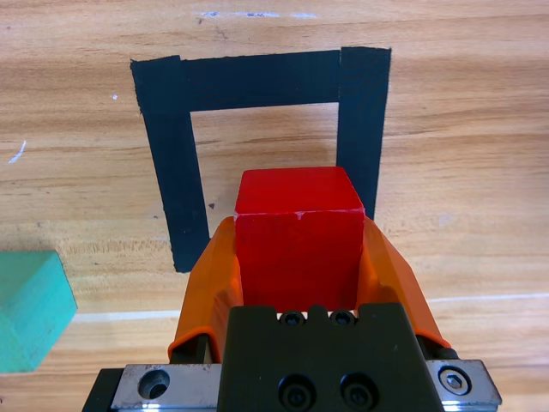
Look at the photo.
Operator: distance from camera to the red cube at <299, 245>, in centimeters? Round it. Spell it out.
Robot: Eleven centimetres.
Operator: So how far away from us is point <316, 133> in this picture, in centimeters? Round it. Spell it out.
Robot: Fifteen centimetres.
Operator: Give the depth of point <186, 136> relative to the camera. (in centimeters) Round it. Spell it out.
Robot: Fifteen centimetres.
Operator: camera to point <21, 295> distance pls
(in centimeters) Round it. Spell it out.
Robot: Fifteen centimetres.
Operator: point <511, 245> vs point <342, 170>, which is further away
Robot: Point <511, 245>.
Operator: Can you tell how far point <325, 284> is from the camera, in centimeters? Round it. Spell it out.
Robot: Twelve centimetres.
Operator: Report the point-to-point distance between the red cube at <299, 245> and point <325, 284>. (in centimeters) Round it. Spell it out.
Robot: Two centimetres.
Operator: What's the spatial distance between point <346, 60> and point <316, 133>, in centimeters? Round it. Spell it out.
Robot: Three centimetres.
